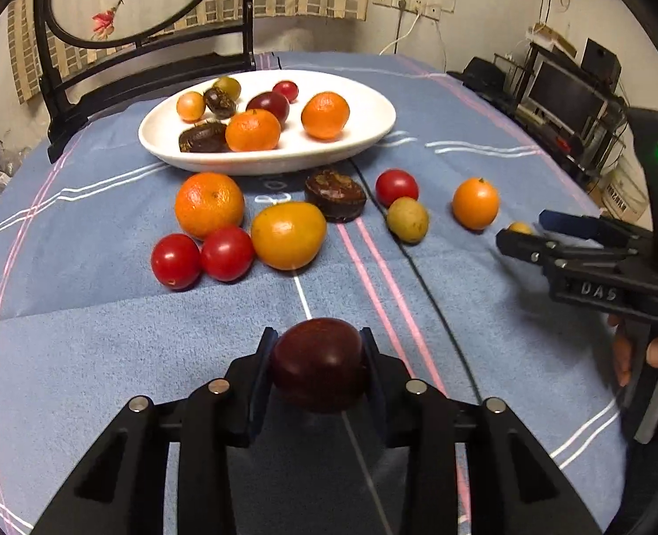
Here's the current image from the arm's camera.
depth of the desk seen at [100, 332]
Report lengths in centimetres. (Use N/A if it's out of view.)
11
Is the spot at pixel [177, 96] nearer to the camera than the spot at pixel [298, 164], or the other way round?
spot at pixel [298, 164]
I need to know if the spot at pixel [441, 126] is closer than 70 centimetres to the camera. Answer yes or no.
yes
I want to know how far the dark red plum seen at [318, 363] is from the camera. Report lengths in centimetres. (Use N/A if it's out of view.)
9
